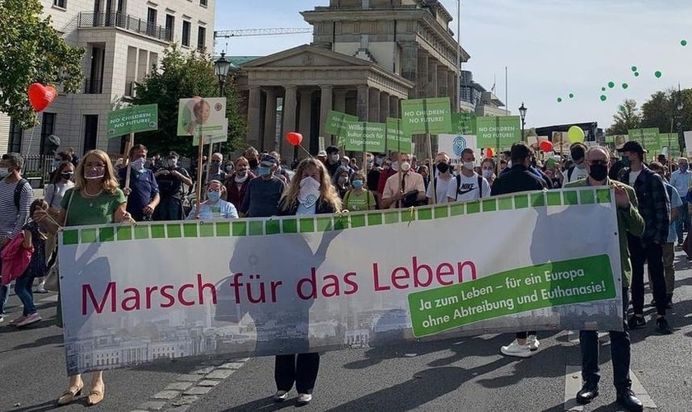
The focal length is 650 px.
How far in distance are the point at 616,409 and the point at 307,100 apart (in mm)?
61525

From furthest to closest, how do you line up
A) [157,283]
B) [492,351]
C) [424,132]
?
[424,132] > [492,351] > [157,283]

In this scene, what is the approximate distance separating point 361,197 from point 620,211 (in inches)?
192

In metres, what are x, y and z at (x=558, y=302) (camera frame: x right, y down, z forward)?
(1.69, 0.77, 5.16)

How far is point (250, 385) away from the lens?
583 centimetres

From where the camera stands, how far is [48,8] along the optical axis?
1517 inches

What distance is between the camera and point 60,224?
5.51m

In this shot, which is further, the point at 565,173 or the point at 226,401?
the point at 565,173

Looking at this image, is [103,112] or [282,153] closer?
[103,112]

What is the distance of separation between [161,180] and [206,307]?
636 cm

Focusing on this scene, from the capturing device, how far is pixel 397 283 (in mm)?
5059

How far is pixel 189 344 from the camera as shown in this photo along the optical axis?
4809 mm

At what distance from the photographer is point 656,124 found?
68.2 metres

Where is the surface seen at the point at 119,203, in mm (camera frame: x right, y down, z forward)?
(-1945, -18, 5566)

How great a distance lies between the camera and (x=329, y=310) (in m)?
5.00

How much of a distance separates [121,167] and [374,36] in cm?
6010

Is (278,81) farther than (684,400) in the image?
Yes

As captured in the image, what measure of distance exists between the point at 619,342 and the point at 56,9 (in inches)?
1635

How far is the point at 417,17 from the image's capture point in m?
66.8

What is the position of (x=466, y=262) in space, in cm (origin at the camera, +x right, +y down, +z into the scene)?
(95, 44, 511)

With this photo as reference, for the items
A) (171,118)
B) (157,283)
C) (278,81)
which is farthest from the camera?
(278,81)

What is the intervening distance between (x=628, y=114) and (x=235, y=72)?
43.8 metres

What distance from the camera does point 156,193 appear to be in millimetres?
10086
